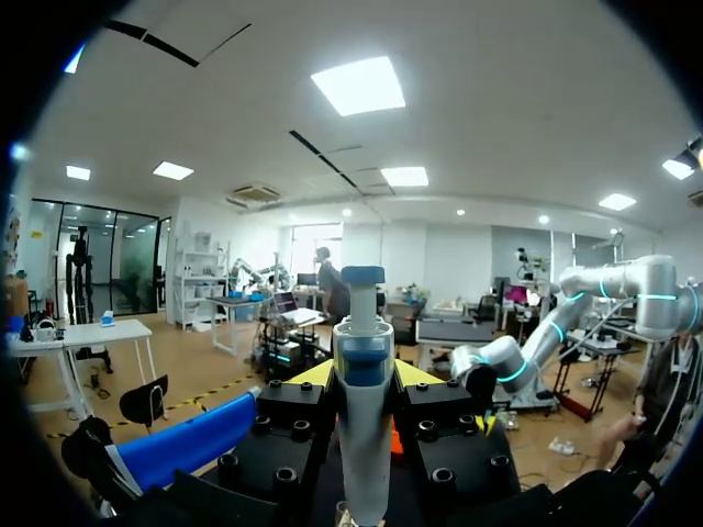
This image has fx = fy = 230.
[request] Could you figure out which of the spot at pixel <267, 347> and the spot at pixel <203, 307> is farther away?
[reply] spot at pixel <203, 307>
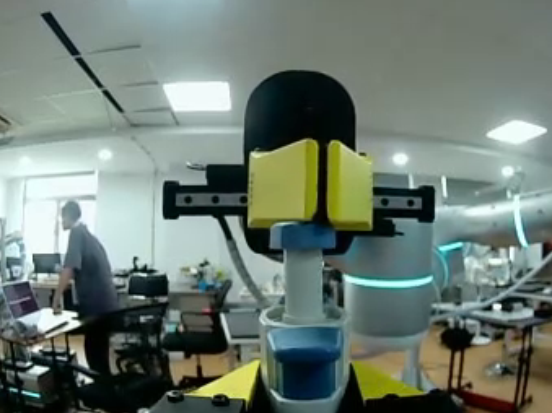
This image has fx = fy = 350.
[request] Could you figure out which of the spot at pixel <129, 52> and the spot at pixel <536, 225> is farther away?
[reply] spot at pixel <129, 52>
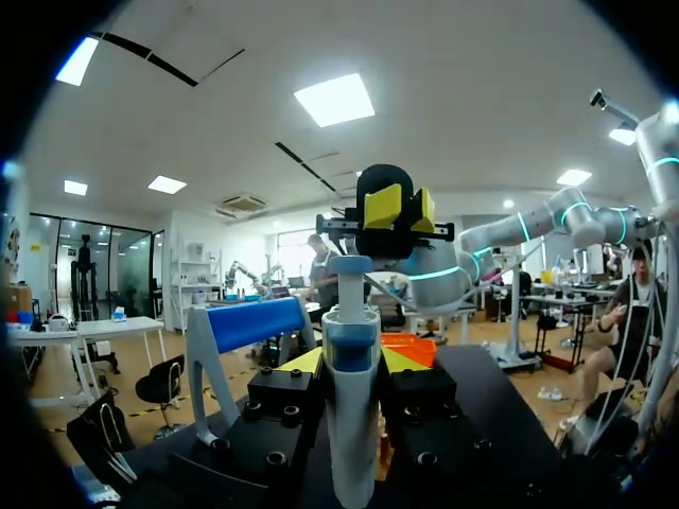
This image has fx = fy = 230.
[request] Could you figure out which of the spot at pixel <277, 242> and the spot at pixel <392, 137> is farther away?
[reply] spot at pixel <277, 242>
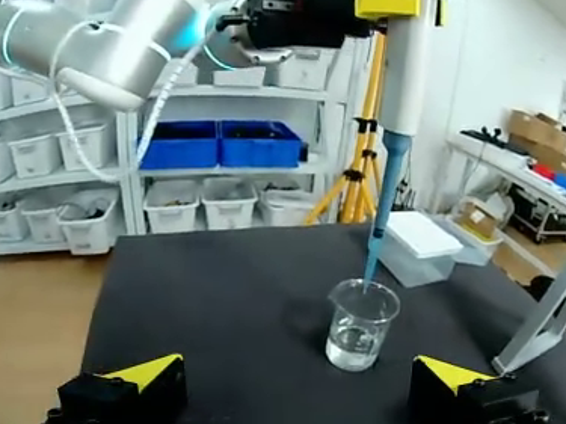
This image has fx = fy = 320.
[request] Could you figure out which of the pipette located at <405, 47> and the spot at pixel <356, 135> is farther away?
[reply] spot at pixel <356, 135>
